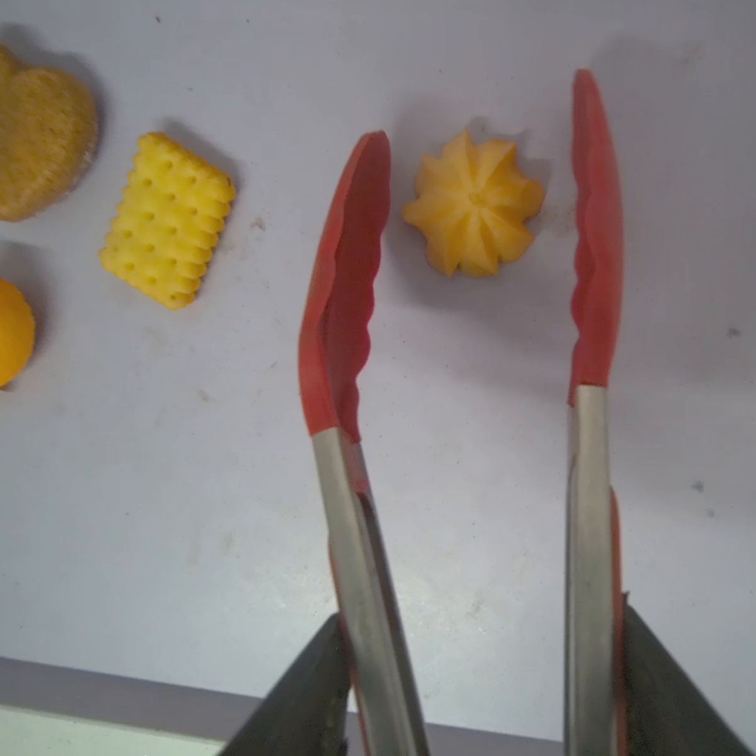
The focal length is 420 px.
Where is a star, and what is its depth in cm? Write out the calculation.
Pixel: (471, 212)
Edge pixels: (424, 236), (523, 175)
Size in the image = √((523 - 424)² + (236 - 175)²) = 116 px
Actual size ≈ 3.7 cm
Depth = focal length × actual size / size in the image = 420 × 3.7 / 116 = 13.4 cm
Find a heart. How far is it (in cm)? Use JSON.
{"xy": [17, 127], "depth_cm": 14.3}
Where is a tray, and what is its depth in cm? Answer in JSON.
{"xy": [147, 524], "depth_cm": 17.7}
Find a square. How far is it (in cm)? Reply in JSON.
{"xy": [169, 218], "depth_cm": 14.8}
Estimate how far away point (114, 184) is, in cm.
15.9
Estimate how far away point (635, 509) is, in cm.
15.9
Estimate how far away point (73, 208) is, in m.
0.162
